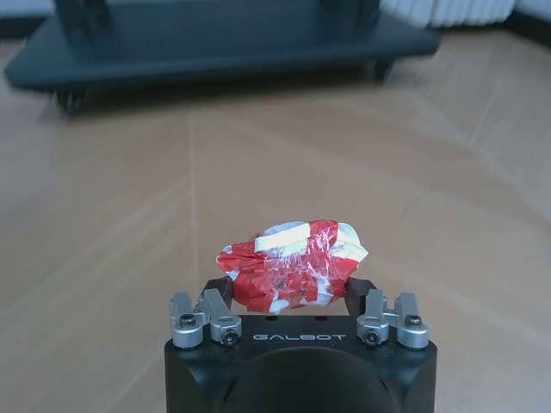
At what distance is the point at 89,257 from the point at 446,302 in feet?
1.137

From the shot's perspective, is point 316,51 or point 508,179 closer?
point 508,179

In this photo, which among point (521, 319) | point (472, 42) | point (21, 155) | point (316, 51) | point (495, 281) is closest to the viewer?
point (521, 319)

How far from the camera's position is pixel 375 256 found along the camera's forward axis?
13.43 inches

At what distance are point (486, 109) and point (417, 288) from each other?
431 mm

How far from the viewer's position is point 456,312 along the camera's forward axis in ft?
0.971

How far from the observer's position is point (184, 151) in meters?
0.477

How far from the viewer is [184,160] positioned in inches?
18.23

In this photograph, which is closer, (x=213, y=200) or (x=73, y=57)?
(x=213, y=200)

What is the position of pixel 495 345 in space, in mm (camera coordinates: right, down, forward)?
(184, 112, 275)

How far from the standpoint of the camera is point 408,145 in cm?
49.3

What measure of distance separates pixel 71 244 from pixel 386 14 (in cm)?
70.4

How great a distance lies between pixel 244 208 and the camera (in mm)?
393

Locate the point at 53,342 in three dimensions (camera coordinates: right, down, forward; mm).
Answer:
(-179, 110, 275)

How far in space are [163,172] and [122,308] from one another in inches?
7.85

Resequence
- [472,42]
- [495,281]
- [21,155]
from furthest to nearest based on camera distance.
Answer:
1. [472,42]
2. [21,155]
3. [495,281]

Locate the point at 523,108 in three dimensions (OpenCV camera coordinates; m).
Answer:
(0.439, -0.175, 0.581)

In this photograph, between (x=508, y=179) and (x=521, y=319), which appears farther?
(x=508, y=179)

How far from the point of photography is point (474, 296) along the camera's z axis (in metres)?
0.308

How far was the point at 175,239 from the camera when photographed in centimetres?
35.8

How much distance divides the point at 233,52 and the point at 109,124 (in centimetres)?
22.7

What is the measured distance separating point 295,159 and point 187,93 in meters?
0.278

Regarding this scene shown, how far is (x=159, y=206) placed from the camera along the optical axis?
396mm
